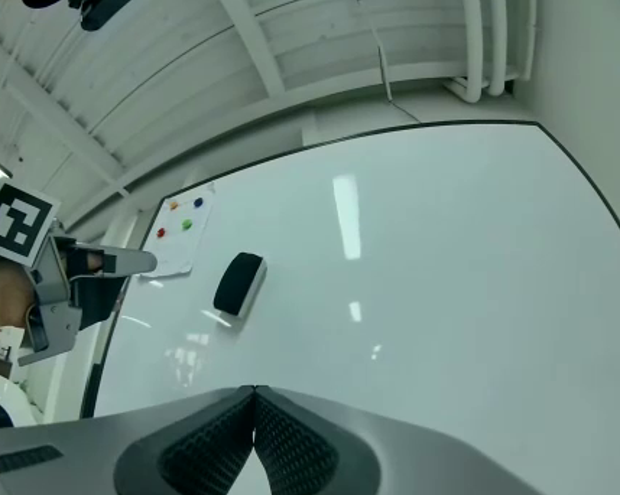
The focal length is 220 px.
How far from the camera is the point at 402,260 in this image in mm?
328

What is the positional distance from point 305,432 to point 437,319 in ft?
0.871

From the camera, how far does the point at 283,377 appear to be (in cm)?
26.2

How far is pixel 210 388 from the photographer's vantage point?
265 mm

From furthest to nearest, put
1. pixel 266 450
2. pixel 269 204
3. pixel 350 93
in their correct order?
pixel 350 93, pixel 269 204, pixel 266 450

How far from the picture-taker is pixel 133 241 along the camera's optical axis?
1.541 metres

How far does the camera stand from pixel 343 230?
0.384 meters

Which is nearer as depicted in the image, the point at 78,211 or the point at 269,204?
the point at 269,204

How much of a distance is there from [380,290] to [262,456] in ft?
0.866

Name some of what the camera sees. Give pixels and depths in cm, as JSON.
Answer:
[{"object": "eraser", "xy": [237, 283], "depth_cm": 33.4}]

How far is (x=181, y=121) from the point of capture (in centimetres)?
140.4

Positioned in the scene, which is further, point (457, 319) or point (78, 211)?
point (78, 211)

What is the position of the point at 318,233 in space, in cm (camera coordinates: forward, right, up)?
(39.4, 1.6, 2.6)

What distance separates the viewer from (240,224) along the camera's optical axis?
458 mm

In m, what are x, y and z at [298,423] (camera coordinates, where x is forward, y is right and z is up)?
(0.069, -0.001, -0.067)

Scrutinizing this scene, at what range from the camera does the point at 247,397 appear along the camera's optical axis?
3.34 inches

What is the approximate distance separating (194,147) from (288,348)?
1.807 meters

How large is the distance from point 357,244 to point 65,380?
6.893ft
